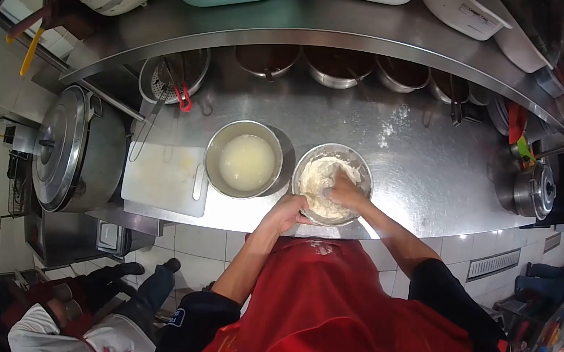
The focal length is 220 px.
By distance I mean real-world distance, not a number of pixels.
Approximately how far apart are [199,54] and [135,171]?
43.7 centimetres

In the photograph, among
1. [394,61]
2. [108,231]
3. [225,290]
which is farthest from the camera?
[108,231]

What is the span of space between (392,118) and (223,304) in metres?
0.658

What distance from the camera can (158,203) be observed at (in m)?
0.589

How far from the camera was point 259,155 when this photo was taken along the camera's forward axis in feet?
1.875

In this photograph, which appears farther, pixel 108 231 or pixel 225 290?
pixel 108 231

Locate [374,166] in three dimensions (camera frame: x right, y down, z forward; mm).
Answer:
(259, -26, 582)

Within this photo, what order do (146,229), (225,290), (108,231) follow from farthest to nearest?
(108,231)
(146,229)
(225,290)

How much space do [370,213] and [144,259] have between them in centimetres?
168.9

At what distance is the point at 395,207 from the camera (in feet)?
1.833

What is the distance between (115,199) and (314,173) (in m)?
0.923

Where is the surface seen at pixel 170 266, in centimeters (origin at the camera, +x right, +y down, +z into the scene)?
(-78.4, 64.6, 132.8)

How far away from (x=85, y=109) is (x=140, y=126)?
0.746ft

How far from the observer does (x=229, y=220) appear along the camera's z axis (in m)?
0.658

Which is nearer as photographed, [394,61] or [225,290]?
[225,290]

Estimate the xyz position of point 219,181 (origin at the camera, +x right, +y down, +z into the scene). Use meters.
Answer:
(-0.163, 0.015, 0.561)

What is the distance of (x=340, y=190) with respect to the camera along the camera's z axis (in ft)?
1.491

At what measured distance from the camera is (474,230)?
0.525 metres

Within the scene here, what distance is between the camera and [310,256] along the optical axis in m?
0.431

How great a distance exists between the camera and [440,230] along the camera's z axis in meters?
0.535

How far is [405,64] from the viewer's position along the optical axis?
0.518m

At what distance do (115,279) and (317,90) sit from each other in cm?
200.9

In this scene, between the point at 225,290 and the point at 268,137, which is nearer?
the point at 225,290
